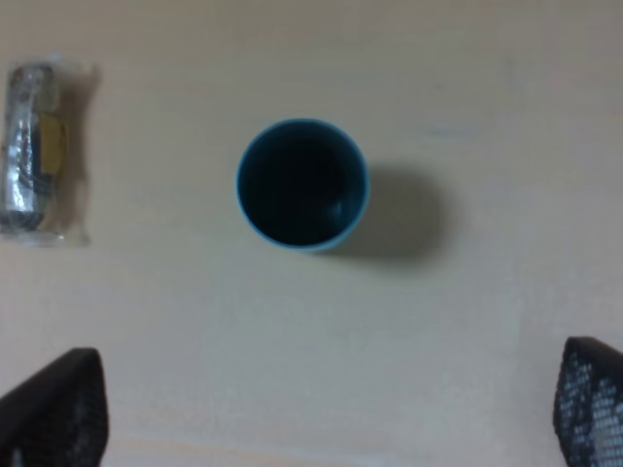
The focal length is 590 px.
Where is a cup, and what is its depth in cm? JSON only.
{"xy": [304, 179], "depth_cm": 41.5}
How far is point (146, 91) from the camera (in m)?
0.423
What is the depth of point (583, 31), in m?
0.421
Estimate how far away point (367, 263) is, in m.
0.411
